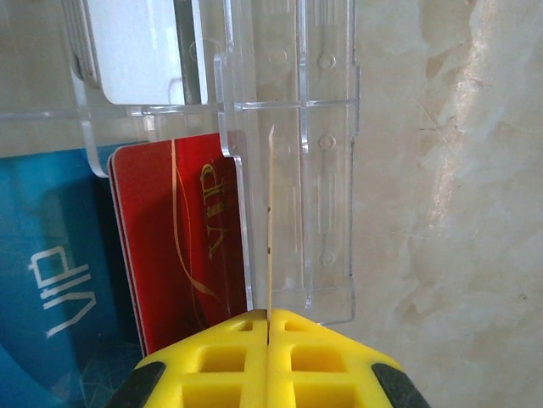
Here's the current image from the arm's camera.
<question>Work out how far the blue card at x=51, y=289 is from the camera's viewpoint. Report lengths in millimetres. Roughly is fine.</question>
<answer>~76mm</answer>
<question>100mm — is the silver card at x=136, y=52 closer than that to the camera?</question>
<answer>yes</answer>
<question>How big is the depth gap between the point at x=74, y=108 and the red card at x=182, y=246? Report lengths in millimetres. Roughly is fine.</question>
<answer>~62mm</answer>
